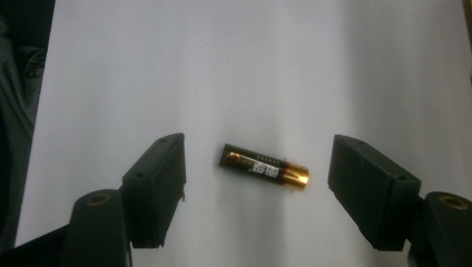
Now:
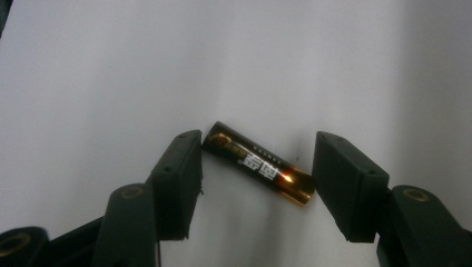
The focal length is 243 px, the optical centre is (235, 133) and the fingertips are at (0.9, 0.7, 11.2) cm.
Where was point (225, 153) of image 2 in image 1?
[238, 167]
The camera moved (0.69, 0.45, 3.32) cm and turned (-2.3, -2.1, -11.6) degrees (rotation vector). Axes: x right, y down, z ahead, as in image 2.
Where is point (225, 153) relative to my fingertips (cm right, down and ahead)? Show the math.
In image 1: (238, 167)
Lens distortion: small
With the camera's turn undone = (238, 167) rotated by (2.3, 2.1, 11.6) degrees = (241, 158)
Parallax in x = 241 - 225 = 16 px
Pixels from centre = 241 - 235 = 6 px
Depth = (focal length * move right - pixels from centre * move ahead) / parallax = (243 * 0.69 - 6 * 3.32) / 16 = (167.67 - 19.92) / 16 = 147.75 / 16 = 9.2 cm
Right of the camera = (x - centre x) * depth / focal length = (225 - 235) * 9.2 / 243 = -0.4 cm
Down from the camera = (y - centre y) * depth / focal length = (153 - 133) * 9.2 / 243 = 0.8 cm
Offset = (right, down, depth) - fingertips = (-0.4, 0.8, 9.2) - (0.9, 0.7, 11.2) = (-1.3, 0.1, -2.0) cm
If I closed now, would that point be between the fingertips? yes
